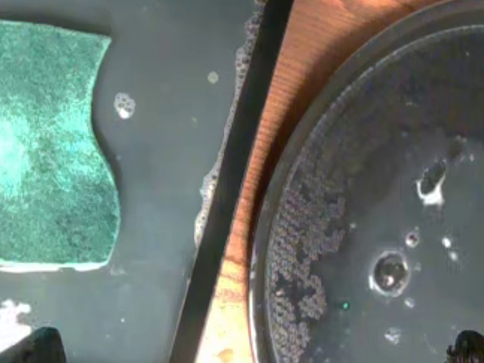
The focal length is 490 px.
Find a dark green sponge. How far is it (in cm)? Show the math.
Location: (26, 64)
Opposite edges: (27, 24), (41, 269)
Size in pixels = sqrt((41 - 27)^2 + (269 - 24)^2) = 245 px
Physical size: about 11.4 cm
Depth = focal length * physical size / size in pixels = 490 * 11.4 / 245 = 22.8 cm
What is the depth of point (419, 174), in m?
0.312
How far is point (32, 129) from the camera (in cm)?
22.9
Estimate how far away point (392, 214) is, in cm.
30.8
